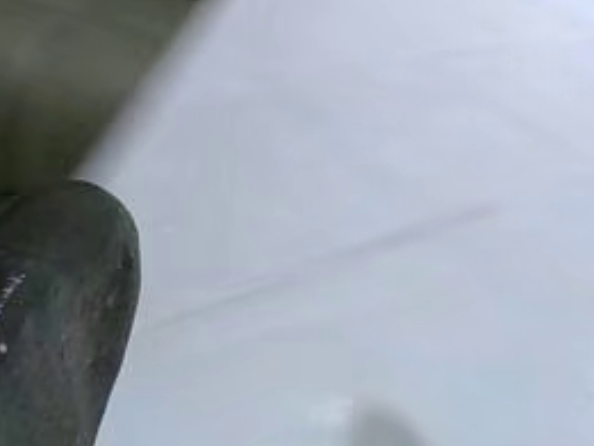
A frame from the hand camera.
Query: Depth to point x=315, y=196, please.
Result: approximately 11.1 in
Query: distance from camera to point x=449, y=281?
Result: approximately 10.2 in
Query: How far from point x=447, y=374 is point x=285, y=187?
Result: approximately 3.4 in
Query: Which of the two, point x=551, y=146 or point x=447, y=374, is further from the camera?
Result: point x=551, y=146
Query: Is point x=281, y=390 located more distant from the camera compared to point x=285, y=187?
Result: nope
Query: how far away is point x=233, y=235 from the camera in this shot
Result: approximately 9.8 in
Query: how far between point x=315, y=196 and point x=233, y=235
Result: approximately 1.6 in
Query: Calculate the distance from point x=551, y=146 to point x=281, y=390.
Result: approximately 8.9 in
